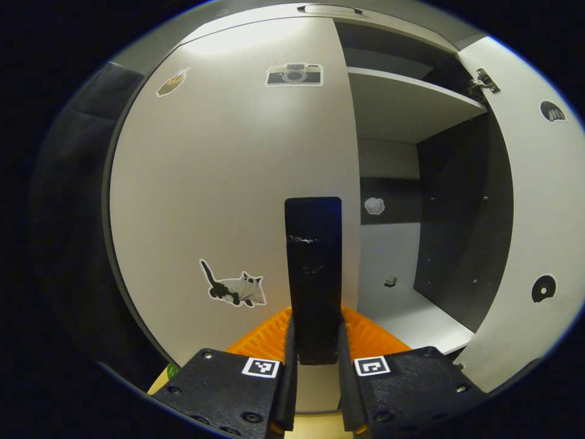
Please report the distance between the lens and pixel (x=390, y=327). (in cm)
Answer:
29.5
The shoe cabinet at (x=401, y=103) is how far from the camera? (in cm)
Answer:
21.4
Measure how far pixel (x=282, y=299) and the shoe cabinet at (x=401, y=103) are from each other. (in cm)
Answer:
33.1
I need to know which is nearer the camera, pixel (x=262, y=269) or pixel (x=450, y=232).
Answer:
pixel (x=262, y=269)
Which sits further from the lens, pixel (x=431, y=124) or pixel (x=282, y=299)?
Answer:
pixel (x=431, y=124)
checking depth order, pixel (x=417, y=152) or pixel (x=203, y=230) nearer the camera?
Answer:
pixel (x=203, y=230)
